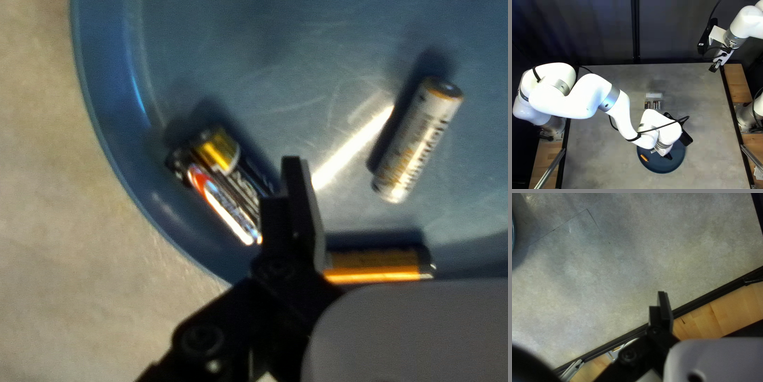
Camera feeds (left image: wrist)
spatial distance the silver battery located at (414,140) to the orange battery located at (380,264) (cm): 7
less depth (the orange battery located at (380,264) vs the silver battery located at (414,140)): silver battery
